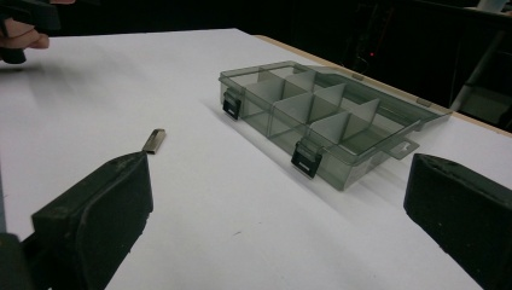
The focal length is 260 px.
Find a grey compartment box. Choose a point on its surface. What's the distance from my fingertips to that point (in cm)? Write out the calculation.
Where the fingertips would meet: at (276, 164), depth: about 11.2 cm
Grey compartment box: at (339, 121), depth: about 26.1 cm
Forward = object depth - fingertip depth = 26.1 - 11.2 = 14.9 cm
Right of the fingertips: about 7.6 cm
Down from the fingertips: about -3.2 cm
Total distance = sqrt(forward^2 + right^2 + down^2) = sqrt(14.9^2 + 7.6^2 + (-3.2)^2) = 17.0 cm
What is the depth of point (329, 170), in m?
0.226
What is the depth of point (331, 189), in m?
0.231
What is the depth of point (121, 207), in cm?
6.7
